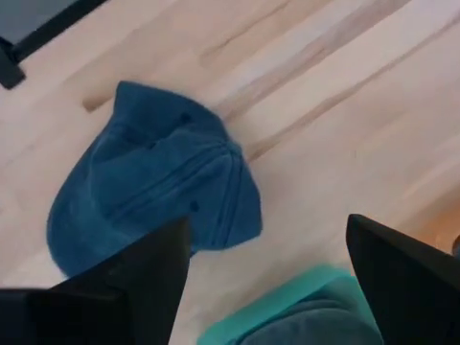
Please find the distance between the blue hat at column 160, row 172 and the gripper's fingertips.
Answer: 0.164 m
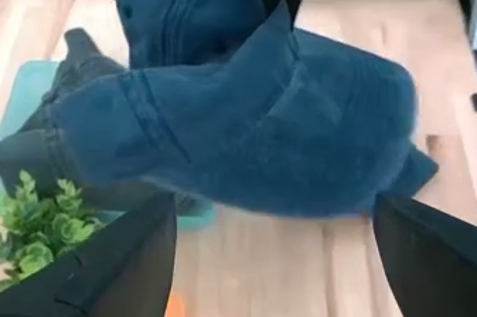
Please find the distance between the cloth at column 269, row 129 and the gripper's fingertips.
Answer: 0.140 m
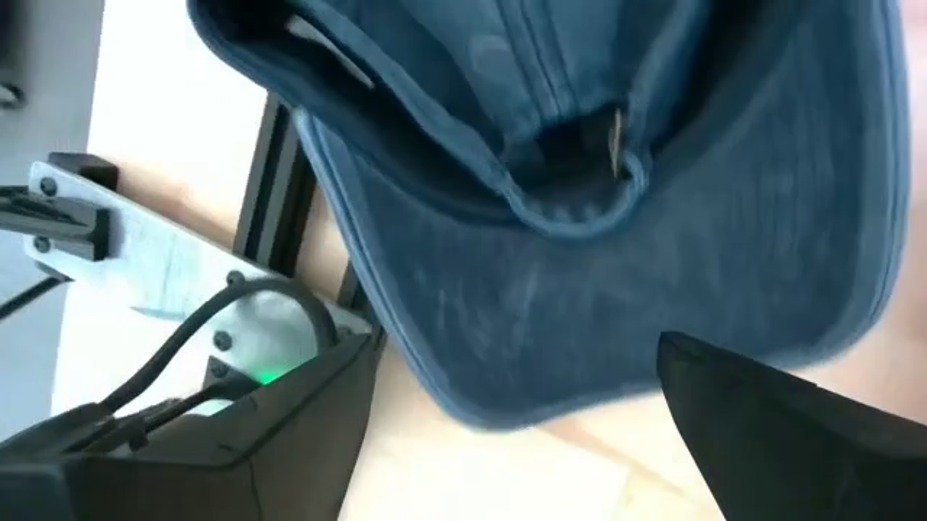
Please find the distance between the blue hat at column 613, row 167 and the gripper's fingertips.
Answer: 0.072 m
